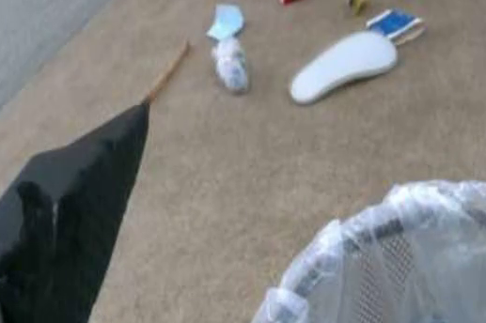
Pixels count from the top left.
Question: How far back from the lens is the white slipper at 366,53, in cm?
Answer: 98.1 cm

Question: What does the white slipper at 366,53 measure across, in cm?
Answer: 8.3 cm

